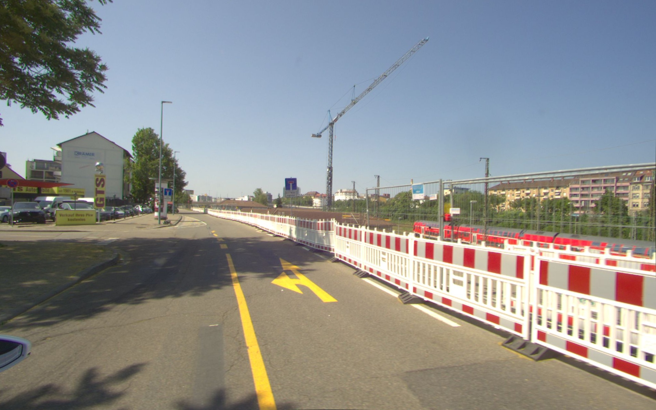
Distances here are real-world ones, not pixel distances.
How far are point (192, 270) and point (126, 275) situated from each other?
142cm

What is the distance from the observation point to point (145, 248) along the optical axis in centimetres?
1224

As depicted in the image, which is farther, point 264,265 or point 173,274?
point 264,265

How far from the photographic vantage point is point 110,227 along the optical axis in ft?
80.8

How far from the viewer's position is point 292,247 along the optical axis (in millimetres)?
13108

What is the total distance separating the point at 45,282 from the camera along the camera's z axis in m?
6.48

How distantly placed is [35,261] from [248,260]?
16.4 ft

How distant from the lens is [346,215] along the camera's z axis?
70989 millimetres

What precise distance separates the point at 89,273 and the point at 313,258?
18.6 ft

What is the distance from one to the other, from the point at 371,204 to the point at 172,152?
74934 millimetres

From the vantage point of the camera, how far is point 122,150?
225 ft

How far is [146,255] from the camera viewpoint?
34.9 ft

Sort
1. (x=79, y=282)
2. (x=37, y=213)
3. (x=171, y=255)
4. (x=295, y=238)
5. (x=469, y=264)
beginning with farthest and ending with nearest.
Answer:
(x=37, y=213)
(x=295, y=238)
(x=171, y=255)
(x=79, y=282)
(x=469, y=264)

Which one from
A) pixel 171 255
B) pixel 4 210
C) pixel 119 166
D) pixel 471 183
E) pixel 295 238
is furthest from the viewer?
pixel 119 166

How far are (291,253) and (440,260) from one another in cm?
697

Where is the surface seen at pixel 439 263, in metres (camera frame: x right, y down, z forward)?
(1.72, 0.78, 5.21)

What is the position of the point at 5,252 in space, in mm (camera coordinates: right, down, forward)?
(-8875, 1082, 9211)

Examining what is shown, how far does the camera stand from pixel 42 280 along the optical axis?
658cm

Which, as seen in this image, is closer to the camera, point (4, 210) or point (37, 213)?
point (37, 213)

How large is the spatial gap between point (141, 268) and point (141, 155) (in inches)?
2748

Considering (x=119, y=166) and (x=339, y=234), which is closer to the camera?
(x=339, y=234)

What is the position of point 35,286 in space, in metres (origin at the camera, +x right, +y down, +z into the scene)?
(-5.31, 1.31, 6.07)

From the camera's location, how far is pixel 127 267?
8713 mm
